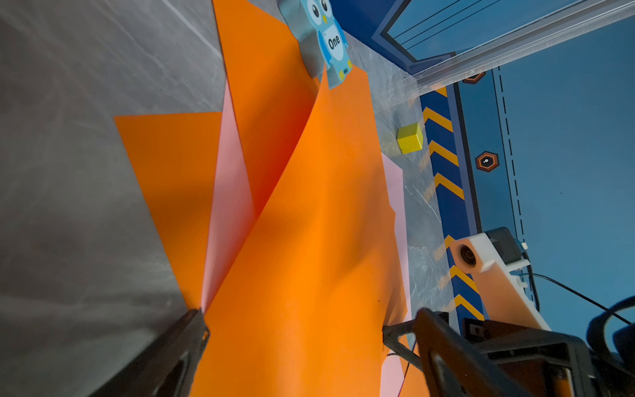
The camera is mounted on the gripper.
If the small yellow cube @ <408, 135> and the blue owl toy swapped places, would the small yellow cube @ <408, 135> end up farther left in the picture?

yes

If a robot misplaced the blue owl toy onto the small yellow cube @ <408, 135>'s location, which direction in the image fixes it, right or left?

left

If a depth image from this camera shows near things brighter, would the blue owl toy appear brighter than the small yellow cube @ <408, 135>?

yes

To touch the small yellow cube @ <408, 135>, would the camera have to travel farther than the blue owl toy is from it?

yes

